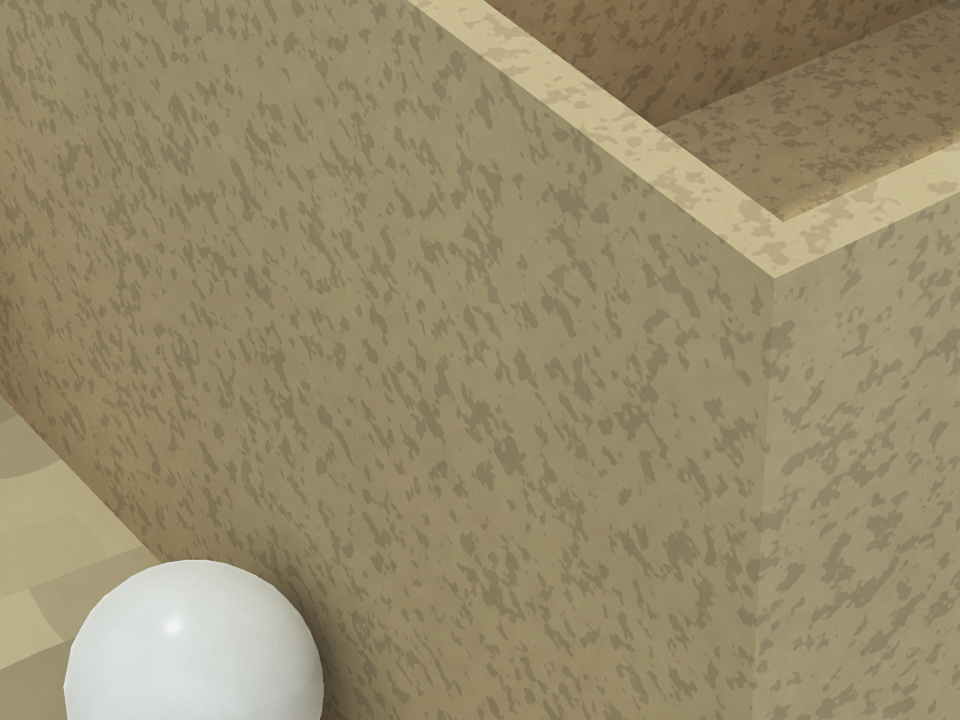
### Compute the depth of the surface at x=183, y=404 in camera coordinates. Give it in cm.
74

### What's the depth of the surface at x=314, y=299 in this frame? Give it in cm.
66

### Say whether the surface at x=245, y=309 sits closer to the lens than the surface at x=544, y=18 does. (yes/no)
Yes.

### Please report the distance between the lens and the surface at x=450, y=574. Give it in cm.
65

### How far back from the lens is the surface at x=371, y=164? Give it in cm.
61

